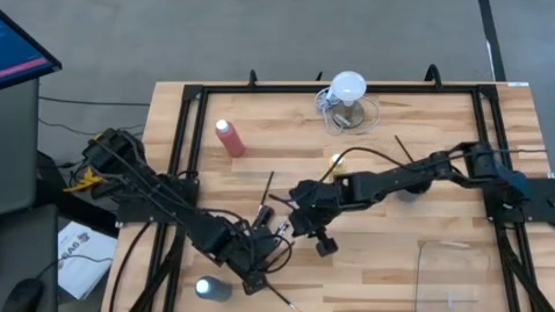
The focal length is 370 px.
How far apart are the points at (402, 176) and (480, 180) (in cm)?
14.5
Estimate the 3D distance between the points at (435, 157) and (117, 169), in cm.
60.6
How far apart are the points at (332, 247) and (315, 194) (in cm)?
17.0
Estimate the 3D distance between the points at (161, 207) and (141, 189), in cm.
5.0
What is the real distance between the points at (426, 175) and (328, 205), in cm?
22.5
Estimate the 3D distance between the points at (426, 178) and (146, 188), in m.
0.520
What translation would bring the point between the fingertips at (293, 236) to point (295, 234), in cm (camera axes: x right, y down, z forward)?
0.8, -0.7, -1.6
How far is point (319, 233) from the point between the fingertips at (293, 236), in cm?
9.4
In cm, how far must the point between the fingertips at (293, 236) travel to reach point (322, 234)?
10.1
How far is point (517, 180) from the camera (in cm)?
87.6
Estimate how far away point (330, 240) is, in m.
0.872
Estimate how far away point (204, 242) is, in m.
0.726
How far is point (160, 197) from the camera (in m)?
0.677
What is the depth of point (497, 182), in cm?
80.0
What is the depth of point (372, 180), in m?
0.778
